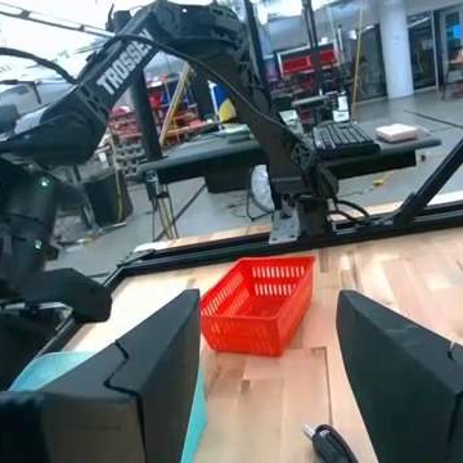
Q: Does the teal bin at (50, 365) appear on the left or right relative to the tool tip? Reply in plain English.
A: left
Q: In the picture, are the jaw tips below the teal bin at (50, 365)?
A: No.
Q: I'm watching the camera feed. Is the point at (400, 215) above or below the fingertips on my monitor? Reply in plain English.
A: The point at (400, 215) appears above the fingertips in the picture.
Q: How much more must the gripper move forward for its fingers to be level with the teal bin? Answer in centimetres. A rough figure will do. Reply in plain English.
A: That'd be 18 centimeters.
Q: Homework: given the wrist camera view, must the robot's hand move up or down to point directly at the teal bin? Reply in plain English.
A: Shift down.
